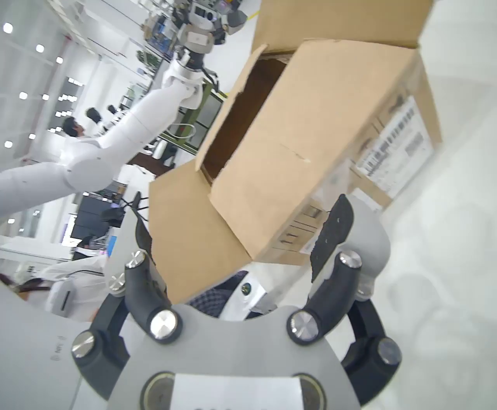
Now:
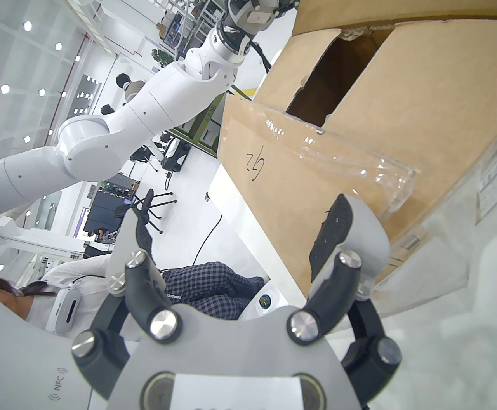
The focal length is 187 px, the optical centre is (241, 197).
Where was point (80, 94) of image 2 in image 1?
[63, 97]
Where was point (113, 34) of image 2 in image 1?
[97, 35]
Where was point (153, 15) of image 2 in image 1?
[137, 16]
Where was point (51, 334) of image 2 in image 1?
[50, 314]
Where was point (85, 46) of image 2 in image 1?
[67, 47]
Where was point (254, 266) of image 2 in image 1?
hidden
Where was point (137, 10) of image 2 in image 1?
[120, 11]
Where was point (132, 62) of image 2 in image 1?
[116, 64]
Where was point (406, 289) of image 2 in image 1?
hidden
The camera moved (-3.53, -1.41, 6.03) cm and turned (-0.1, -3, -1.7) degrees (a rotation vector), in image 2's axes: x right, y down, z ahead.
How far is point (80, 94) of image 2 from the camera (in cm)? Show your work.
Same point in image 1: (63, 97)
Lens distortion: too large to triangulate
Depth ~ 498.3 cm
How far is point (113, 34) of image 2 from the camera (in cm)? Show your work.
Same point in image 1: (97, 35)
Lens distortion: too large to triangulate
Depth ~ 468.2 cm
